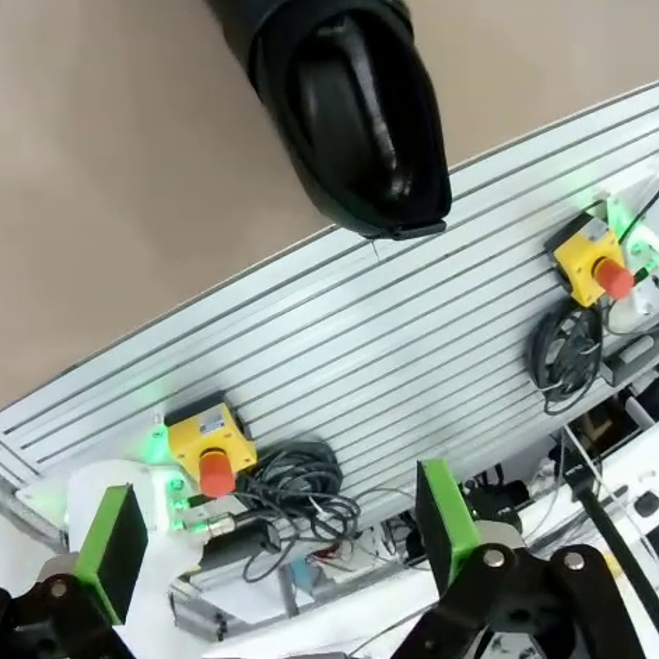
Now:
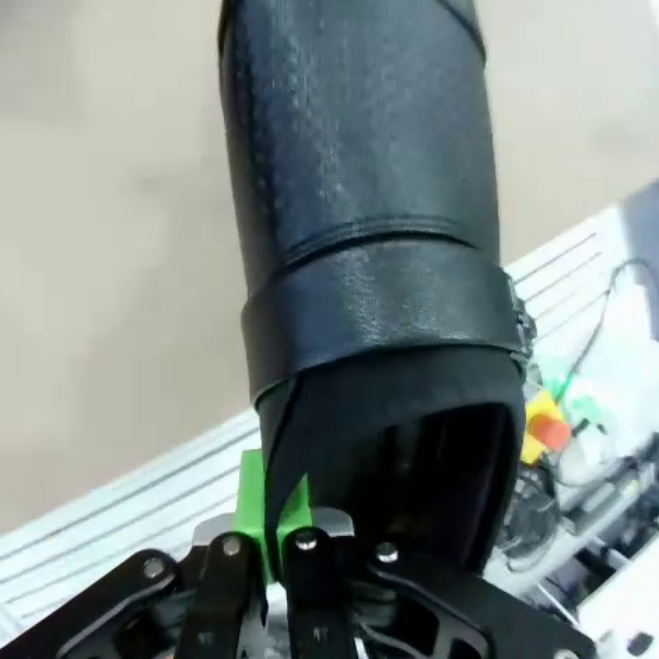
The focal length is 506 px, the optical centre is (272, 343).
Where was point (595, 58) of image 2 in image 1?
out of view
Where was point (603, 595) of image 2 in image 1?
[627, 450]
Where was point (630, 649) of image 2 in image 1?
[638, 508]
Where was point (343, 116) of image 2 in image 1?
out of view
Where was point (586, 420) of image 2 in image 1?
[645, 270]
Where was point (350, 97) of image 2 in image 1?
out of view
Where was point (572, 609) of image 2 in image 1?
[596, 457]
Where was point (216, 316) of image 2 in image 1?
hidden
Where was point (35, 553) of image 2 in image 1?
[49, 394]
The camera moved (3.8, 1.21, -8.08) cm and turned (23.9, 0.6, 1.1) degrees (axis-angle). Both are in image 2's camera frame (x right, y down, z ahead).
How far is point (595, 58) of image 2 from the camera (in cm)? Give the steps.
Same point in image 1: out of view, so can't triangulate
Depth by eye ≈ 39.2 cm
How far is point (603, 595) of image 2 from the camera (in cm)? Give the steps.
Same point in image 1: (627, 450)
Lens distortion: too large to triangulate
Depth by eye ≈ 65.8 cm
